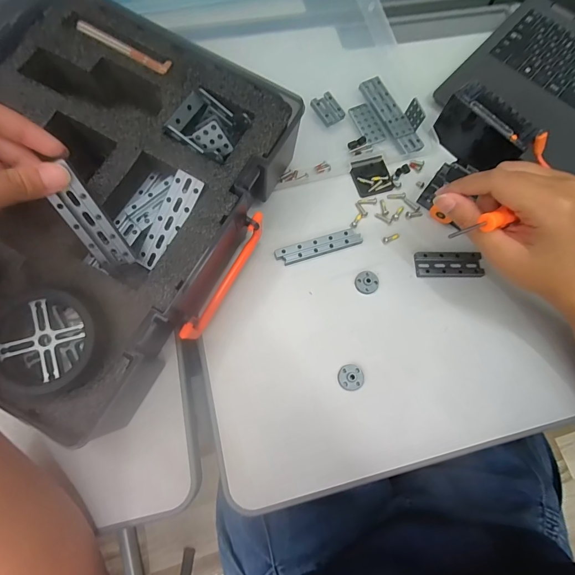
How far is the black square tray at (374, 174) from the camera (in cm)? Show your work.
Edges: (353, 181), (389, 172)
True span ≈ 3.9 cm
Span in pixels = √((389 − 353)² + (181 − 172)²) = 37 px
Focal length ≈ 350 px
Depth = focal length × true span / span in pixels = 350 × 3.9 / 37 = 36.9 cm
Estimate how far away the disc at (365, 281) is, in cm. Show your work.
Edges: (354, 282), (379, 282)
True span ≈ 2.3 cm
Span in pixels = 379 − 354 = 25 px
Depth = focal length × true span / span in pixels = 350 × 2.3 / 25 = 32.2 cm
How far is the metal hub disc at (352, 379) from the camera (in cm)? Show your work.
Edges: (350, 364), (350, 391)
True span ≈ 2.4 cm
Span in pixels = 391 − 364 = 27 px
Depth = focal length × true span / span in pixels = 350 × 2.4 / 27 = 31.1 cm
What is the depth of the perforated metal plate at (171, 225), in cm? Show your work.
Edges: (192, 175), (145, 268)
True span ≈ 8.0 cm
Span in pixels = √((192 − 145)² + (268 − 175)²) = 104 px
Depth = focal length × true span / span in pixels = 350 × 8.0 / 104 = 26.9 cm
